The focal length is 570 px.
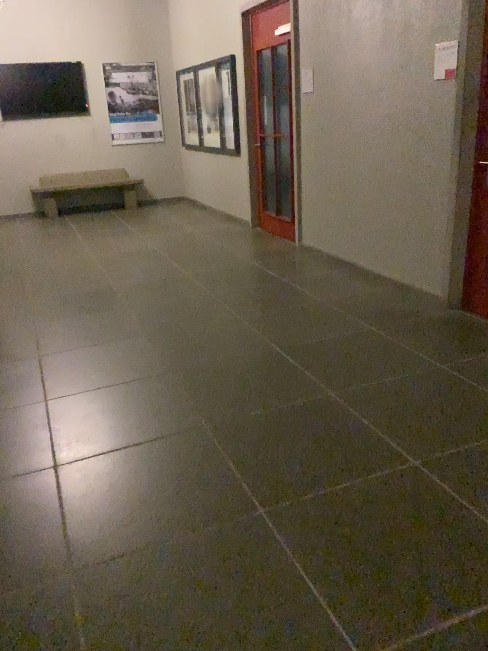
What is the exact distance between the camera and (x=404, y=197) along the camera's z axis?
14.0 ft

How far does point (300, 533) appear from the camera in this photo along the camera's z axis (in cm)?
200

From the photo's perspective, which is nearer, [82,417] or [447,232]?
[82,417]

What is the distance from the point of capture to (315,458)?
2417 millimetres

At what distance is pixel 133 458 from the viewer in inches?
98.6

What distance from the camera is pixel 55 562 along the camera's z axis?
1.94 meters

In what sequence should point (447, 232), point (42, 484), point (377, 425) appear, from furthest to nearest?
1. point (447, 232)
2. point (377, 425)
3. point (42, 484)

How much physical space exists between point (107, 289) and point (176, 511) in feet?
10.3

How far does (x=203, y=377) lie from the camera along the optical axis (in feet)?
10.6

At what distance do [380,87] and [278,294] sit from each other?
5.70 ft

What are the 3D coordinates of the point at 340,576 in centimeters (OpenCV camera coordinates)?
(30, 79, 180)

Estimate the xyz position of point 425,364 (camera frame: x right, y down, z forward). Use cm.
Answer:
(101, 22, 318)

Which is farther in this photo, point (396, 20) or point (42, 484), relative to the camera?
point (396, 20)

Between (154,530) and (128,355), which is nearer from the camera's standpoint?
(154,530)

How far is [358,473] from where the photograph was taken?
2291mm

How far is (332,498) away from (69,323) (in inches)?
105

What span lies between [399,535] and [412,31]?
3.37 metres

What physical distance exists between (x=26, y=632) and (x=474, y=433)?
191 cm

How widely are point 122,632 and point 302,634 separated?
518 millimetres

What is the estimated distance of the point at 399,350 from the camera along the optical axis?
3369 mm

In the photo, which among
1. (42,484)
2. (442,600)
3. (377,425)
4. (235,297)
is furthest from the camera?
(235,297)

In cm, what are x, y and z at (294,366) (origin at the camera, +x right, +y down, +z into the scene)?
(29, 24, 326)

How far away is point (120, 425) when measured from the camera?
9.09ft
